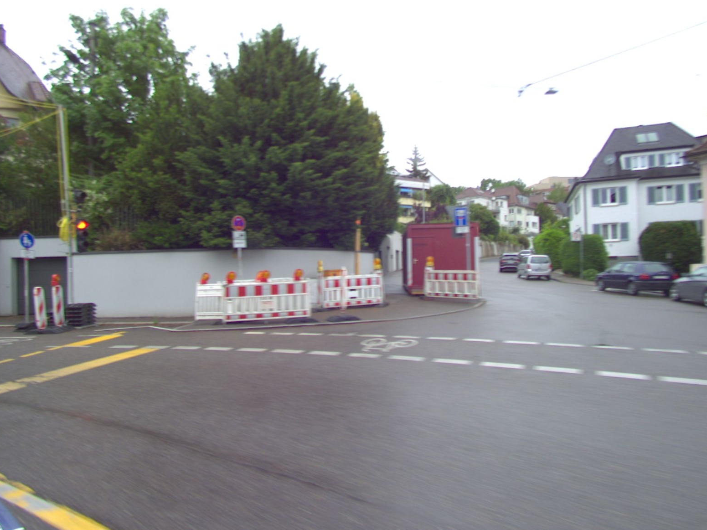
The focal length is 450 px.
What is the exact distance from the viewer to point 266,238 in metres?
14.3

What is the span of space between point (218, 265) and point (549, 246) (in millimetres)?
31811

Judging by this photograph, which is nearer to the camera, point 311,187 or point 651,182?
point 311,187

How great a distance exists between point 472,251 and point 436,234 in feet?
5.36

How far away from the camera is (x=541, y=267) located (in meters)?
31.0

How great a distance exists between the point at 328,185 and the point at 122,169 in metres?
6.68

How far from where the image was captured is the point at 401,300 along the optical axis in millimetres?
17850

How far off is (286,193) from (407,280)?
8.88m

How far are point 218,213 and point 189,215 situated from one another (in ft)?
4.32

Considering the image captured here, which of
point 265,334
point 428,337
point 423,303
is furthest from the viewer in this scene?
point 423,303

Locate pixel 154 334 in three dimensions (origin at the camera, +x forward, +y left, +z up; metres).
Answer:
(10.89, 4.84, -1.63)

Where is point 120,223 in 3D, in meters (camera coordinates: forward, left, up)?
(14.74, 7.70, 1.32)

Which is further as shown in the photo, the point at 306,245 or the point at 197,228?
the point at 306,245

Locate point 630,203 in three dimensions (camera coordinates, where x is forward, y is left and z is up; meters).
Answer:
(37.18, -22.09, 4.74)

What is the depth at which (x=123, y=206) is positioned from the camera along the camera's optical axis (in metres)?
14.9

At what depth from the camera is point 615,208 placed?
37515 mm

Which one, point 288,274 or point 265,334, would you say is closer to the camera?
point 265,334

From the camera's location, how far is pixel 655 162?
38184 mm

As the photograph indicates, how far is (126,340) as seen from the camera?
384 inches

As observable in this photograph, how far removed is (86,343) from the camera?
9358mm

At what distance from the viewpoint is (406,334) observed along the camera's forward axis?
9.23 m

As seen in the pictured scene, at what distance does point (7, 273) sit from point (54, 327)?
6761mm

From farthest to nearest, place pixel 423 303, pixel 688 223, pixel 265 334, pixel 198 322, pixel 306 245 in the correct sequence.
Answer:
pixel 688 223 > pixel 423 303 > pixel 306 245 > pixel 198 322 > pixel 265 334
